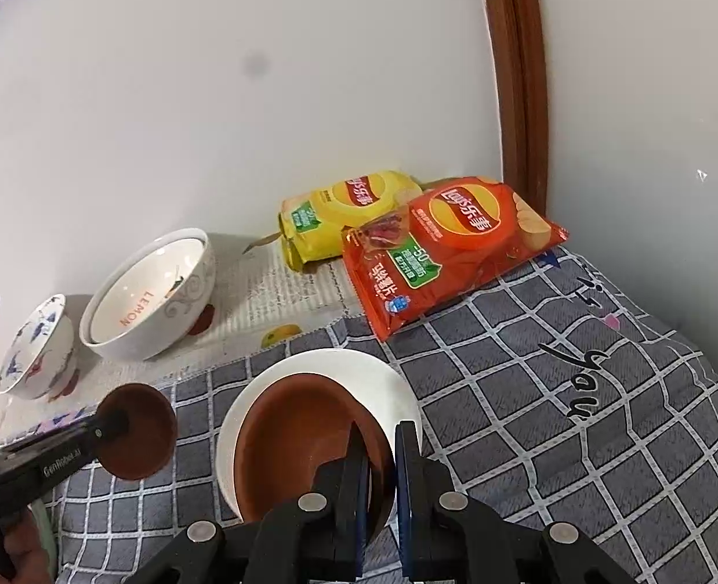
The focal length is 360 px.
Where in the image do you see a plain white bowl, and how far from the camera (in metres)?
(376, 375), 0.209 metres

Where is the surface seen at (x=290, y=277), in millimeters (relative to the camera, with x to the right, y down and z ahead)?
(-77, -17, 398)

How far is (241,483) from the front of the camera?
10.7cm

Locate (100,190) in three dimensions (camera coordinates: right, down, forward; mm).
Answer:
(-352, -152, 380)

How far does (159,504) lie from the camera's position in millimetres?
221

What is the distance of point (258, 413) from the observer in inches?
4.77

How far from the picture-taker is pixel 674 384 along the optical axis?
182 mm

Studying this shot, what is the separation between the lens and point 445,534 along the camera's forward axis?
0.064m

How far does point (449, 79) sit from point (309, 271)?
0.329 meters

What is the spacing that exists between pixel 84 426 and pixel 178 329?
181mm

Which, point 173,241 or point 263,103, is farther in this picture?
point 173,241

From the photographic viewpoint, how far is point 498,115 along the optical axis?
471 mm

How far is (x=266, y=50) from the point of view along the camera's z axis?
354 millimetres

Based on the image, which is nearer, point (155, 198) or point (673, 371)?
point (673, 371)

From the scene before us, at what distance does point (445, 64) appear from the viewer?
41.2cm

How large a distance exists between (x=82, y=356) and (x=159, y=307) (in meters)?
0.268

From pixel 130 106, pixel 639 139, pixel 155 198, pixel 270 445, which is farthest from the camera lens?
pixel 155 198

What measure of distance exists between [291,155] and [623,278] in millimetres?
470
